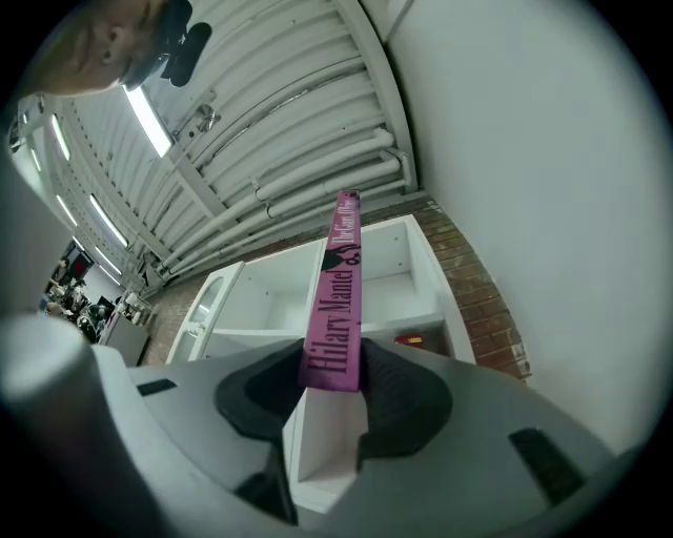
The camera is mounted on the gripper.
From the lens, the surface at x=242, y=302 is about 61.6 cm away.
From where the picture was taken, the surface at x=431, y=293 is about 32.2 cm away.
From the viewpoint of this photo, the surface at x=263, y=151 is 112.2 cm away.
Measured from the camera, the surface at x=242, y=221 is 143.6 cm away.
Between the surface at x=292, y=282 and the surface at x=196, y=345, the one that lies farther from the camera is the surface at x=292, y=282.
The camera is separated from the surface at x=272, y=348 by 7.5 cm.
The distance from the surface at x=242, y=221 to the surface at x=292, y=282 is 116.3 cm.
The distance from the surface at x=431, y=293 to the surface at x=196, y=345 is 71.8 cm.
